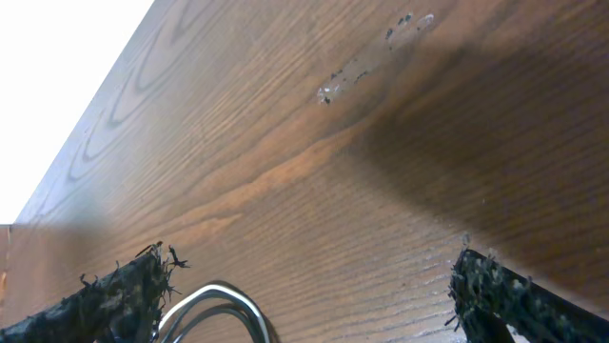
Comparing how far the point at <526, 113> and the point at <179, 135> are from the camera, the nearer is the point at <526, 113>.
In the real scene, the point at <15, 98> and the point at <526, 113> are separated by 27.1 in, point to point.
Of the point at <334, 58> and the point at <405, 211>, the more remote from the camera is the point at <334, 58>.
